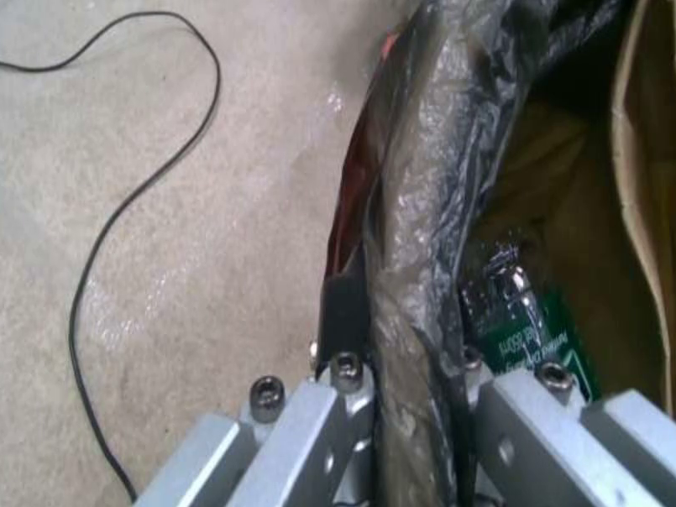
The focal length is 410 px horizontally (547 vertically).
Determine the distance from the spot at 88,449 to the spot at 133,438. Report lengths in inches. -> ~2.0 in.
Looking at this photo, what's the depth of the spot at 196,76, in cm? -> ~78.4 cm.
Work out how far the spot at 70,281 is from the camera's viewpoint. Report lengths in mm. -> ~580 mm.
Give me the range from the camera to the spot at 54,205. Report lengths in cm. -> ~65.0 cm.
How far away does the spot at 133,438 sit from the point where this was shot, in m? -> ~0.474 m.
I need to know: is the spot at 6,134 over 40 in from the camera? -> No.
